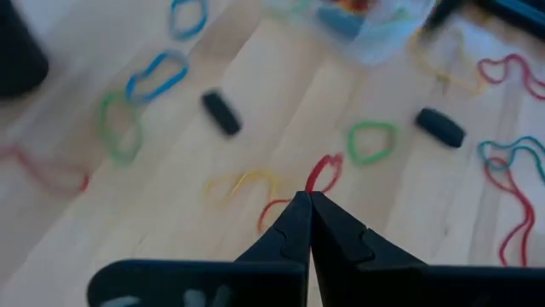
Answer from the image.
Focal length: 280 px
the small black block @ (434,122) length estimate:
2 inches
viewer distance to the black plant pot:
10 inches
range to the small black block @ (434,122):
13 inches
the small black block @ (434,122) grasp width:
1 inch
